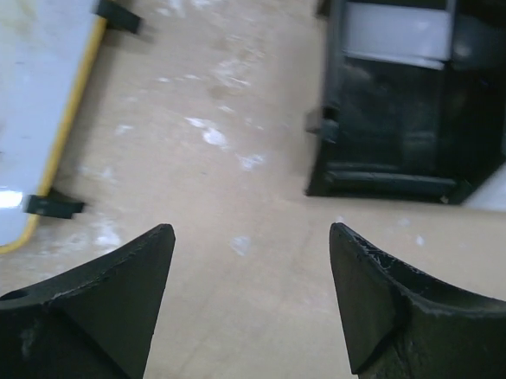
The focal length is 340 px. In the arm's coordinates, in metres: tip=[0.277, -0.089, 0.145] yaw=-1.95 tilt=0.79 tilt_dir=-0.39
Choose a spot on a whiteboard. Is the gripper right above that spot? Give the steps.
Whiteboard: pixel (44, 30)
Where the gripper would land: (254, 198)
Gap right in the image ≈ -0.141 m
Gap up in the image ≈ 0.117 m
Image right, in the arm's axes = (cos(yaw), sin(yaw)) = (cos(-1.95), sin(-1.95)) = (-0.370, -0.929)
Image up, in the arm's axes = (-sin(yaw), cos(yaw)) = (0.929, -0.370)
Move = gap right × image right + gap up × image up = -0.141 × (-0.370, -0.929) + 0.117 × (0.929, -0.370) = (0.161, 0.088) m
New position = tip + move = (0.277, -0.089) + (0.161, 0.088) = (0.438, -0.001) m
Length of the move = √(0.161² + 0.088²) = 0.183 m
Lined up (within 0.02 m)? 0.183 ≥ 0.02, so no
